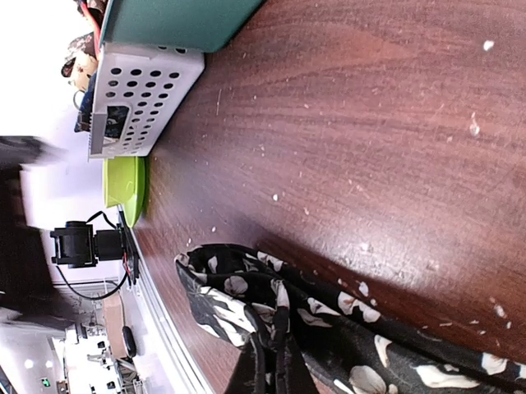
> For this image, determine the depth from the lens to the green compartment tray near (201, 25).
14 cm.
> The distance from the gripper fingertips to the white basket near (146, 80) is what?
20 cm.
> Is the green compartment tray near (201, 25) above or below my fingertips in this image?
Above.
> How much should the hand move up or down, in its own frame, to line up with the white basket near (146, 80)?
9 cm up.
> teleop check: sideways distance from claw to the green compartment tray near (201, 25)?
4 cm to the left.
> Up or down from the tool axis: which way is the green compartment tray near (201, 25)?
Up.
